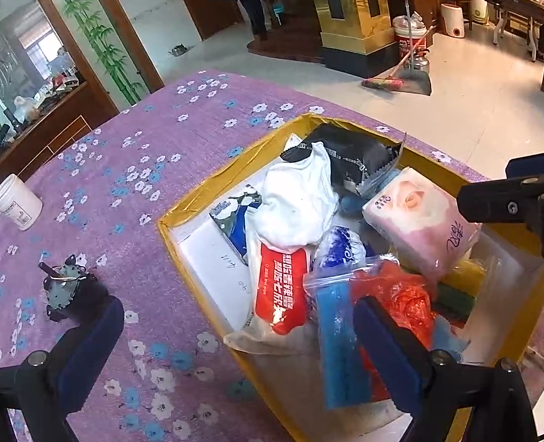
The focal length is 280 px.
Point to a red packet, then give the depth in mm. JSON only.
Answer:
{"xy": [281, 288], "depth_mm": 203}

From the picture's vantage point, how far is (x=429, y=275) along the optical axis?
15.7 centimetres

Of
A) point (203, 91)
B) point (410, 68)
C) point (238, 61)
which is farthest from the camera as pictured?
point (238, 61)

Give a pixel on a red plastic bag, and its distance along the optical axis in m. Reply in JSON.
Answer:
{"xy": [399, 297], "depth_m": 0.137}

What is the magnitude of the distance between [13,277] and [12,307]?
0.079m

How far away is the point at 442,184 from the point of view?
23.1 centimetres

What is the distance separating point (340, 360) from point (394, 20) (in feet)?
8.232

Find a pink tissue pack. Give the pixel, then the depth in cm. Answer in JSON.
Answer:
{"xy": [417, 220], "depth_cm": 17.2}

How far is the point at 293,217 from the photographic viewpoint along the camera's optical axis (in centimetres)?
21.5

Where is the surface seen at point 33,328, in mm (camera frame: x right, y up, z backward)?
(-334, -159, -269)

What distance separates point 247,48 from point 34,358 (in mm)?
3630

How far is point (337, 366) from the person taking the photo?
5.96 inches

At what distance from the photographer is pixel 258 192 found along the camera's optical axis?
286 millimetres

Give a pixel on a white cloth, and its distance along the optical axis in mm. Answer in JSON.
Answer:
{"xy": [294, 202], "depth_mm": 214}

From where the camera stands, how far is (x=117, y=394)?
20.2 centimetres

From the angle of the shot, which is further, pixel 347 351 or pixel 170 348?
pixel 170 348

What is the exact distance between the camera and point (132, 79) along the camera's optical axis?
3.764 ft

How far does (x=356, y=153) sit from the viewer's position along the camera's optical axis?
0.217m

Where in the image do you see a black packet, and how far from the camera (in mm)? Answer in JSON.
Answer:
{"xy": [354, 156], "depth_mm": 219}

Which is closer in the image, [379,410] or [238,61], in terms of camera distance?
[379,410]

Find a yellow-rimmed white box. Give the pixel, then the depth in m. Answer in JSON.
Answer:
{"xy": [194, 202], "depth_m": 0.293}

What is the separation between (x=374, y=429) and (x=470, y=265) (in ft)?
0.426

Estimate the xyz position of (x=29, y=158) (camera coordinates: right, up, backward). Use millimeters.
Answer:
(-1029, 268, -840)
